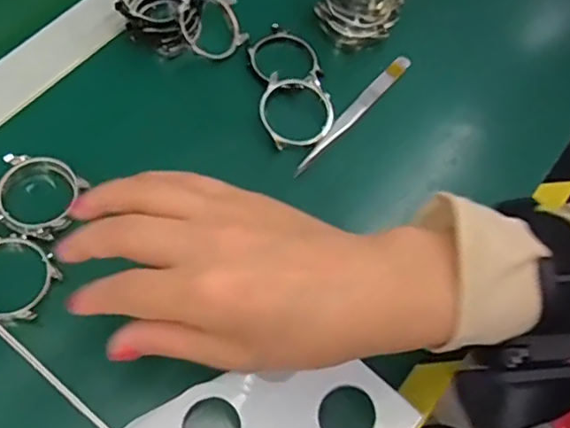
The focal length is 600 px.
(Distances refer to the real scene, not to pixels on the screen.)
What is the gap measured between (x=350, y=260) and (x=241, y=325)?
0.05 metres

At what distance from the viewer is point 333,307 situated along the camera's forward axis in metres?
0.23

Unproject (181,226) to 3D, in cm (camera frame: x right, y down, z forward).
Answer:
(-4.3, 0.5, 24.2)

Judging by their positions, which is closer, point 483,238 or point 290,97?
point 483,238

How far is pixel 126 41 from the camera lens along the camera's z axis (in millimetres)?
403

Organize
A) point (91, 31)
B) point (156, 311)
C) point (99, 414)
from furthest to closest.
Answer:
point (91, 31)
point (99, 414)
point (156, 311)

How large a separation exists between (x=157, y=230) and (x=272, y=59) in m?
0.20

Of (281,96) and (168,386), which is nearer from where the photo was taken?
(168,386)

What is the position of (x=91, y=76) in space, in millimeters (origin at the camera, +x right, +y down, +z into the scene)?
(-135, -95, 406)

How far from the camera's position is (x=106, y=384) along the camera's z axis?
30.0 centimetres

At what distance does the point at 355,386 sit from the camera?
29.6 centimetres

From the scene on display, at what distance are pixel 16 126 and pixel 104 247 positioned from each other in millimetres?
192

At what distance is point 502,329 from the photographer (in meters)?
0.25

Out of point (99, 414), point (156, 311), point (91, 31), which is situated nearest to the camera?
point (156, 311)

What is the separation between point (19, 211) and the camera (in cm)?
34.3

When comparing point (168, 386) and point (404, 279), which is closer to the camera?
point (404, 279)

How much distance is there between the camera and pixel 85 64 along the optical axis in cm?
40.1

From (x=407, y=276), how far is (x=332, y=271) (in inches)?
1.15

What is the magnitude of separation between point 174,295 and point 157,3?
264mm

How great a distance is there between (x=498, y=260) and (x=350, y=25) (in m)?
0.23

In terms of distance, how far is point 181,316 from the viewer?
228 millimetres

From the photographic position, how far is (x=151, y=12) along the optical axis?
41.8cm

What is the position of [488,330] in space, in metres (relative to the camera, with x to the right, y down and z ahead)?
(0.081, 0.047, 0.248)
